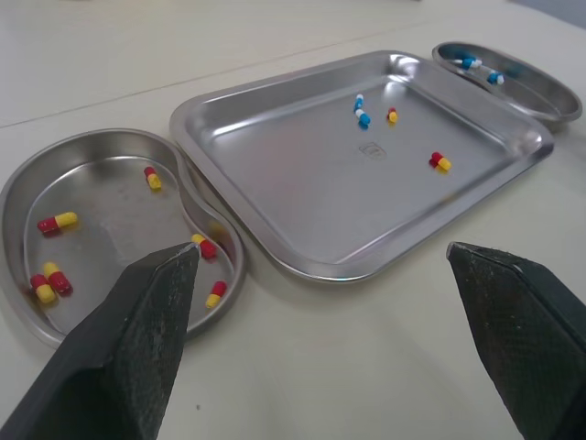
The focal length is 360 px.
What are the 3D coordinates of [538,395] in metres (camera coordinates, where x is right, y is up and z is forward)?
(0.046, -0.033, 0.067)

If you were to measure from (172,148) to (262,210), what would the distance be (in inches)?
2.99

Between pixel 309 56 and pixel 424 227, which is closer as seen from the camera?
pixel 424 227

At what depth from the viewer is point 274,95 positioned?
13.10 inches

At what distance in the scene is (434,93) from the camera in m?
0.395

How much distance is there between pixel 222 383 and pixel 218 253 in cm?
7.4

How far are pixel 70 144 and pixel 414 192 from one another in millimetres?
262

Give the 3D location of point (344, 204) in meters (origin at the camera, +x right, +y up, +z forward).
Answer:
(0.039, 0.012, 0.279)

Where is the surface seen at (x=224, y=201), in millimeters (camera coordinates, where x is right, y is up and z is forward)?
(-47, 13, 242)

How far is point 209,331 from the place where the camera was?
0.195 meters

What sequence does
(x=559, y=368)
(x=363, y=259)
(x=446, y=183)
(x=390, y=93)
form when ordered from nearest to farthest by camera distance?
(x=559, y=368) → (x=363, y=259) → (x=446, y=183) → (x=390, y=93)

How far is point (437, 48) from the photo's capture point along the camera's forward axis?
436mm

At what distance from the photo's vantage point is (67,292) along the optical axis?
0.200 m

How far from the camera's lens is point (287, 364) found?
0.191 m

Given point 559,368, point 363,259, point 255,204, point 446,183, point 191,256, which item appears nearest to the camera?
point 559,368

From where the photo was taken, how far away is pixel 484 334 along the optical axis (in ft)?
0.277

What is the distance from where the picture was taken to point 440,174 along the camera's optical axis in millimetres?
317

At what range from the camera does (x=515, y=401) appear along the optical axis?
74mm

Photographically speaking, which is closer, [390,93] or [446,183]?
[446,183]

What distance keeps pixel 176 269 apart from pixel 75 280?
158 millimetres

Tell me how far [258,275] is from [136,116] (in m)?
0.194

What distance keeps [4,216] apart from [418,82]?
399mm

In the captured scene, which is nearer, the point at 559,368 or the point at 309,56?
the point at 559,368
